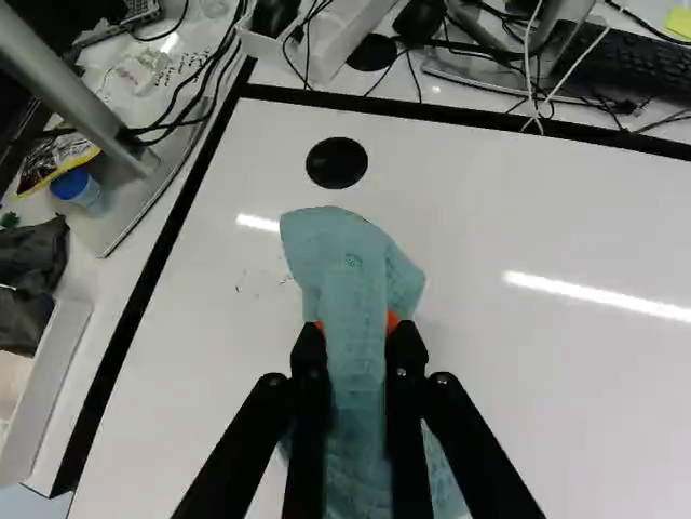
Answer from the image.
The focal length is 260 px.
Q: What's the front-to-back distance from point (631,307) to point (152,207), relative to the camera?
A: 0.130 m farther.
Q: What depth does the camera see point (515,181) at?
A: 0.345 m or so.
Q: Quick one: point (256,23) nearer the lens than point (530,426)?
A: No
